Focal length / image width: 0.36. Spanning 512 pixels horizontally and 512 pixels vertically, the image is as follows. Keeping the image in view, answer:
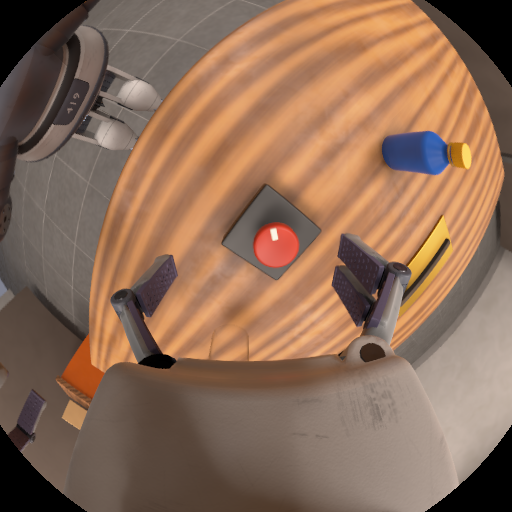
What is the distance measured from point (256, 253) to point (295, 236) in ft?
0.142

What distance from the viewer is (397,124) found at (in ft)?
0.567

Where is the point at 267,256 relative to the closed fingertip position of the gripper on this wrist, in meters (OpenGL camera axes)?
(0.012, 0.005, -0.059)

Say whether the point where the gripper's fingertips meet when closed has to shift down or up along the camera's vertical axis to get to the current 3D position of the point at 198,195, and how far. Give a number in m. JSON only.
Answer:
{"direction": "up", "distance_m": 0.082}

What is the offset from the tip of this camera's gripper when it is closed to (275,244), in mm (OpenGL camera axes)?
(20, 17, -54)

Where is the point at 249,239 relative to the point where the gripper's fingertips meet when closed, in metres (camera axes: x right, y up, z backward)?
(-0.008, 0.025, -0.087)

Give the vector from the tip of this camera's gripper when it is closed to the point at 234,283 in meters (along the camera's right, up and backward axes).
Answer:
(-0.032, -0.036, -0.145)

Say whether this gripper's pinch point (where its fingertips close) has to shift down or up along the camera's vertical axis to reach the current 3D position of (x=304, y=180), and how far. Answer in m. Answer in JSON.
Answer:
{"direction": "up", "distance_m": 0.101}

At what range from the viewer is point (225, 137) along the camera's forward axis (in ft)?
0.620

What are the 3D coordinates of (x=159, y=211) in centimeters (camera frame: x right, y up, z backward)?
(-13.1, 6.1, -22.3)

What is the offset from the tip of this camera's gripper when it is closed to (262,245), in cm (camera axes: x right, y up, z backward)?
(0.7, 1.6, -5.4)

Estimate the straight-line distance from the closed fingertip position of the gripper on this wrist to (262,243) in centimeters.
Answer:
5.6

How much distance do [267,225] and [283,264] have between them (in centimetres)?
4.5

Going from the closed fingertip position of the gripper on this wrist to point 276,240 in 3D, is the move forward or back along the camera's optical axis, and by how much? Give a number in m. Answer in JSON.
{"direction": "forward", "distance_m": 0.052}

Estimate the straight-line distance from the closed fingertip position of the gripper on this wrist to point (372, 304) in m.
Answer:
0.083

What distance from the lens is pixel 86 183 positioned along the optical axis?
2.907 feet

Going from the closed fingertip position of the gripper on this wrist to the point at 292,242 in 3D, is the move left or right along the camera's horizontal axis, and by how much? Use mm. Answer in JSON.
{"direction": "right", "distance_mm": 37}

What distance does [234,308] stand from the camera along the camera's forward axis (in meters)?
0.296

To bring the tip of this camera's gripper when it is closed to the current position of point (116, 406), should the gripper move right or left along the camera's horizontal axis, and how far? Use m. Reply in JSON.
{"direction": "left", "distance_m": 0.029}

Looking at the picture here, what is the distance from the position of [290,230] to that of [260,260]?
44 mm
